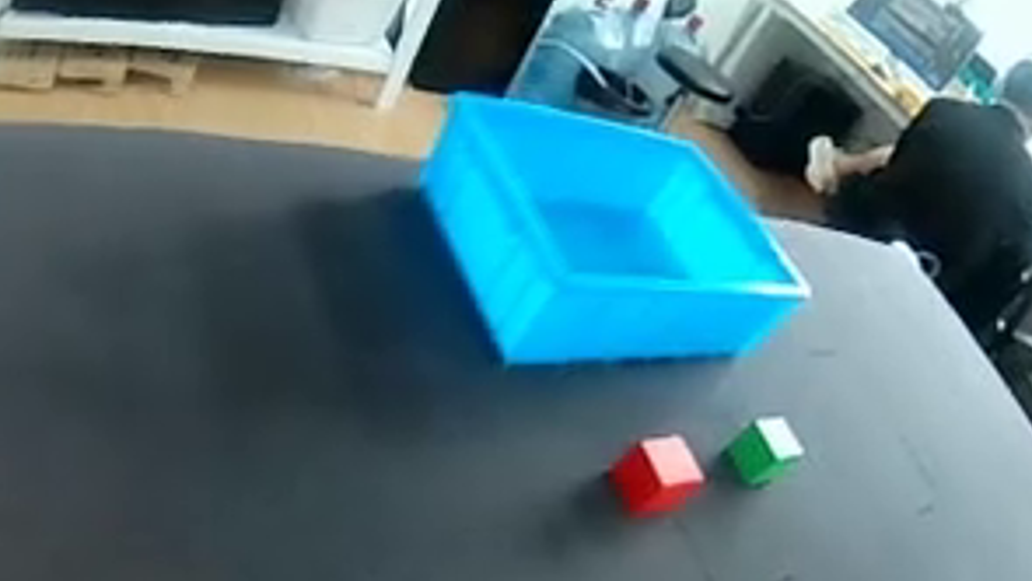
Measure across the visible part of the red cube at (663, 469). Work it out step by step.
True size ≈ 4.4 cm
Edge pixels: (627, 505), (687, 446)
Size in pixels = √((687 − 627)² + (505 − 446)²) = 84 px
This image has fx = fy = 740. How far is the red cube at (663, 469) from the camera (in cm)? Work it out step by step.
Depth = focal length × true size / size in pixels = 740 × 4.4 / 84 = 38.8 cm
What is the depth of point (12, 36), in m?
1.339
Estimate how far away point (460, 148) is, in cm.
43.7
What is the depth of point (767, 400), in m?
0.492
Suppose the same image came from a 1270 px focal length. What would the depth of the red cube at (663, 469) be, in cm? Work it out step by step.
Depth = focal length × true size / size in pixels = 1270 × 4.4 / 84 = 66.5 cm
